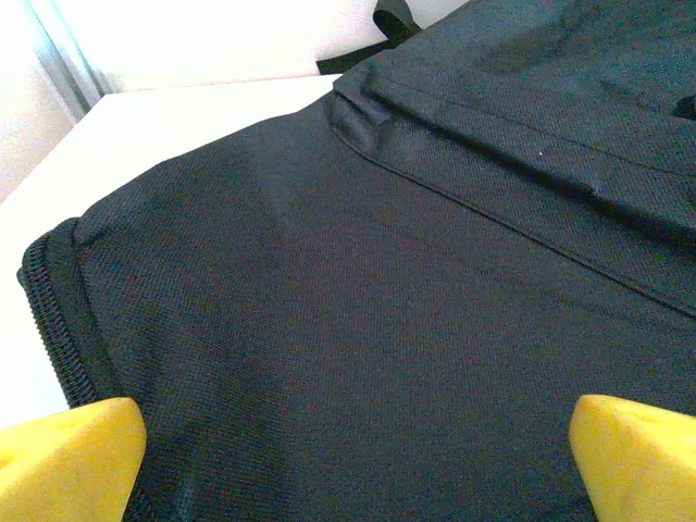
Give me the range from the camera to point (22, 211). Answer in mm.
295 millimeters

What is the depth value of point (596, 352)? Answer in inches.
6.0 inches

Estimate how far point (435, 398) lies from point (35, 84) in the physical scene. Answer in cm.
45.2 centimeters

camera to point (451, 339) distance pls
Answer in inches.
6.4 inches

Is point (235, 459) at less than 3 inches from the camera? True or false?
false

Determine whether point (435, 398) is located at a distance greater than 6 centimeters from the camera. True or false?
true

